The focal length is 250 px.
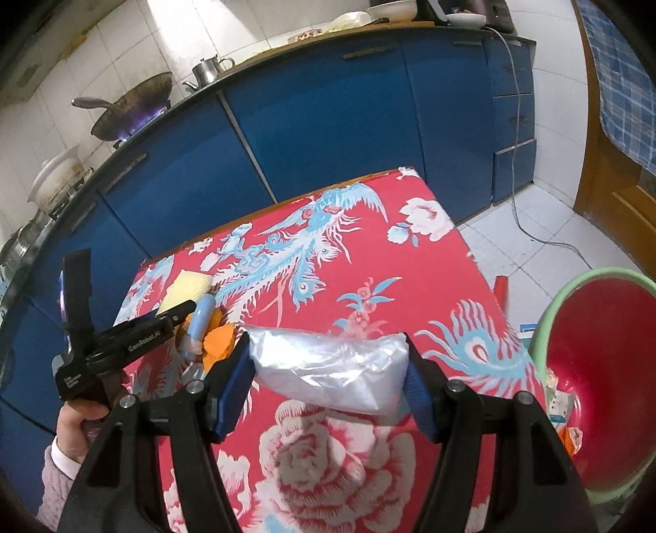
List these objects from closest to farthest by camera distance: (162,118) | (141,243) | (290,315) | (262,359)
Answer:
(262,359)
(290,315)
(162,118)
(141,243)

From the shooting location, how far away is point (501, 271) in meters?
0.756

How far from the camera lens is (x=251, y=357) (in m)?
0.098

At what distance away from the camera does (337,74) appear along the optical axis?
1.503 ft

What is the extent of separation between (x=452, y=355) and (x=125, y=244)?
0.738 metres

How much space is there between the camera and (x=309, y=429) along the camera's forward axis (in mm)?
150

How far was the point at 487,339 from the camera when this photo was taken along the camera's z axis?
0.147m

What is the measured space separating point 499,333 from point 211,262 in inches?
13.95

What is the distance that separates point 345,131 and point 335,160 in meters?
0.084

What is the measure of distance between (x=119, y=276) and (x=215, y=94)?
56.3 centimetres

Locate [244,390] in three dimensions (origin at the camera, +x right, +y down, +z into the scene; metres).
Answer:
(-0.032, 0.047, 0.088)

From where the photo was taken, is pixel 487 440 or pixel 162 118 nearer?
pixel 487 440

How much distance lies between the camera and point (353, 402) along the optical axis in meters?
0.091

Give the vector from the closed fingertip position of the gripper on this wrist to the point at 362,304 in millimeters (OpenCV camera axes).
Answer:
(28, -10, 78)

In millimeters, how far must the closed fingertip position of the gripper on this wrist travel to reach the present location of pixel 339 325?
73

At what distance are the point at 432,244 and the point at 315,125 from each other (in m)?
0.464

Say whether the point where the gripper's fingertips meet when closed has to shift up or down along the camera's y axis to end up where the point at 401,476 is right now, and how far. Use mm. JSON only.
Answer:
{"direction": "down", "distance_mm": 87}

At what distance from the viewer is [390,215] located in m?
0.271

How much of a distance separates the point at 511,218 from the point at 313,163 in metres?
0.899

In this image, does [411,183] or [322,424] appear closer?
[322,424]

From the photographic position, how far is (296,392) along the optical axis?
9.6 cm

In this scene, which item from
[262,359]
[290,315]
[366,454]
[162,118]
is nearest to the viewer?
[262,359]

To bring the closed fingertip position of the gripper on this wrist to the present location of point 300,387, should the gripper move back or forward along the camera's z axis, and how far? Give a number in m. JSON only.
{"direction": "back", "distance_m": 0.034}

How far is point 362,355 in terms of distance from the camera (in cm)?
9.2

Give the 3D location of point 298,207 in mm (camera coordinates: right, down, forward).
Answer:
(-40, -91, 348)

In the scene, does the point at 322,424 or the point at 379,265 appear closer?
the point at 322,424

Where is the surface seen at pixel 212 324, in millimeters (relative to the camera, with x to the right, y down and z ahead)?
(-116, 54, 235)
